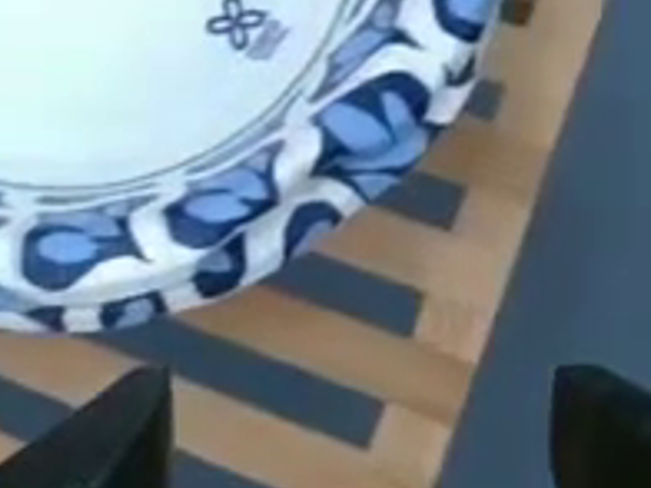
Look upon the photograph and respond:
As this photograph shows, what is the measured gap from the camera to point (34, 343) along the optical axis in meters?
0.257

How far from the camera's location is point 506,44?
0.877ft

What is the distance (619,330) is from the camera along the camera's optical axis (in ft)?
1.402

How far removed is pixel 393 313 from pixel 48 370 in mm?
84

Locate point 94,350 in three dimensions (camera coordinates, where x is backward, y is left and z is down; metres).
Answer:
(-0.256, 0.056, 0.025)

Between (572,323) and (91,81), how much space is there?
0.249 metres

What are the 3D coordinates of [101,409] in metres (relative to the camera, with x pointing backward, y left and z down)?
(-0.094, 0.020, 0.015)

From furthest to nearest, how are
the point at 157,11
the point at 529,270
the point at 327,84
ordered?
the point at 529,270 → the point at 157,11 → the point at 327,84

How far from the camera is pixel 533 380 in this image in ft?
1.391

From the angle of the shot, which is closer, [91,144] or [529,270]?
[91,144]

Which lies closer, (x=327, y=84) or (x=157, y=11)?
(x=327, y=84)

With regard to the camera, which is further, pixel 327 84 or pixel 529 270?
pixel 529 270

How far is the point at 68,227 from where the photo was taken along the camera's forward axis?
0.191 meters

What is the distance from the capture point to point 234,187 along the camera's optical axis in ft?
0.637

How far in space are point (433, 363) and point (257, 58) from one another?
82mm

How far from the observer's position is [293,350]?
25.5 cm

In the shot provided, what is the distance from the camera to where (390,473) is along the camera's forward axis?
0.249 meters

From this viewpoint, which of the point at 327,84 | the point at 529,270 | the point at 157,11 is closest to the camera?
the point at 327,84

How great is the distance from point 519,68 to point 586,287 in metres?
0.184

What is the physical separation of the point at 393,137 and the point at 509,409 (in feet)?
0.802

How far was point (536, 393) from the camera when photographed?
0.423m

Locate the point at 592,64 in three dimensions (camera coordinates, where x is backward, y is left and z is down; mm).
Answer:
(-450, -110, -74)

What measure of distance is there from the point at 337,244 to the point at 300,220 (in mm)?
61
